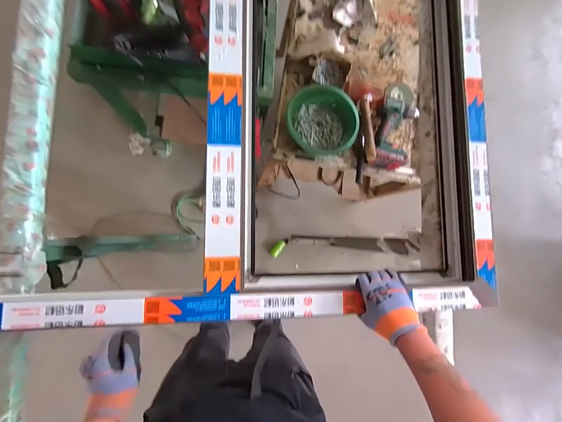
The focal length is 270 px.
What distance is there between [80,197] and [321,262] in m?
1.164

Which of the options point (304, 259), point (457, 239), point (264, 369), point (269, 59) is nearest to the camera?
point (264, 369)

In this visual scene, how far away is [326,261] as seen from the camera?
4.652 feet

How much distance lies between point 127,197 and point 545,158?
2.678 metres

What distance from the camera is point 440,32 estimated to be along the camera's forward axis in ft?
2.293

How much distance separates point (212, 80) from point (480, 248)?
68.3cm

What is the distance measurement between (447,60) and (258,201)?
949 mm

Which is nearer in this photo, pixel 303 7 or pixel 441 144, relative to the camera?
pixel 441 144

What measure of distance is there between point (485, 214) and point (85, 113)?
1.394 m

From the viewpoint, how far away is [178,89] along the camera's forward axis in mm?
723

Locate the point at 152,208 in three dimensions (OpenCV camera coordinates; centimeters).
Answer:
(-68.3, -1.5, 142.9)

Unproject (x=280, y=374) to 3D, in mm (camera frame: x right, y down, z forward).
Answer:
(-1, 314, 517)

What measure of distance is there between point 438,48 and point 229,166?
0.636 meters

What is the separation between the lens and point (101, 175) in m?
1.213

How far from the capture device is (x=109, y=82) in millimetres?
790

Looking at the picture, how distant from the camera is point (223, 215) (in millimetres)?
523

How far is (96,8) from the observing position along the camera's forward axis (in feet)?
2.299

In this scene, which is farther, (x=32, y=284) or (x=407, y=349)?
(x=32, y=284)

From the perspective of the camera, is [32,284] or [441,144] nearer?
[32,284]

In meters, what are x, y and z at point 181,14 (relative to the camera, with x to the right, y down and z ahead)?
(-0.247, -0.488, 0.666)

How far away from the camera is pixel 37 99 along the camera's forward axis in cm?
55.8

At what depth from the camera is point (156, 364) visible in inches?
45.48

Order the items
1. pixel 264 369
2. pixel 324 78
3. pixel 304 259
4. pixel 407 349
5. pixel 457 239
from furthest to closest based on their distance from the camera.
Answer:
pixel 304 259, pixel 324 78, pixel 457 239, pixel 264 369, pixel 407 349
